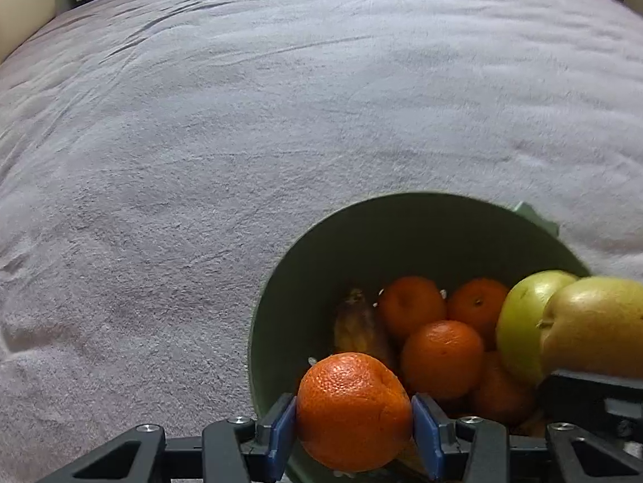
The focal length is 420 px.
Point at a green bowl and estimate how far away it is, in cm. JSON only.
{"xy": [402, 228], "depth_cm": 24.0}
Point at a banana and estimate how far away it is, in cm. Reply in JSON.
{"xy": [360, 325], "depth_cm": 23.2}
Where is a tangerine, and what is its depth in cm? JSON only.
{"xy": [354, 412], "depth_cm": 12.8}
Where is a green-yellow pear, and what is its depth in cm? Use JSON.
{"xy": [522, 323], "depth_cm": 18.6}
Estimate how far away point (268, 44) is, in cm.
52.1
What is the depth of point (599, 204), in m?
0.330
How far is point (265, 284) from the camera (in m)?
0.194
